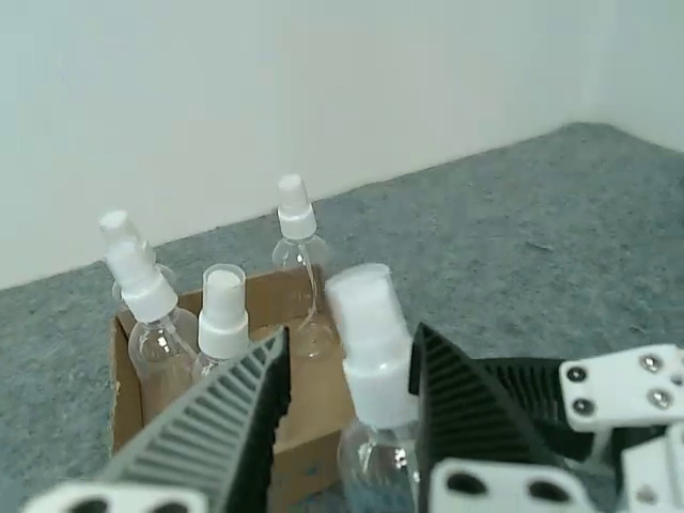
### What's the depth to pixel [217, 419]?
9.6 cm.

### Where along the depth axis is pixel [655, 478], counting from the camera?
13.8 cm.

### the camera and pixel [158, 426] more than 20 cm apart?
No.

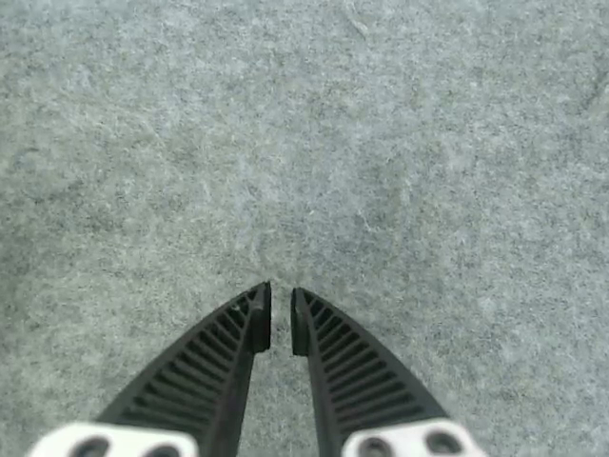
### What's the depth to pixel [284, 96]?
24.2 cm.

### Where along the depth axis is pixel [347, 356], counting from the camera?
10.6 cm.

### the camera and pixel [29, 346] more than 30 cm apart?
No.

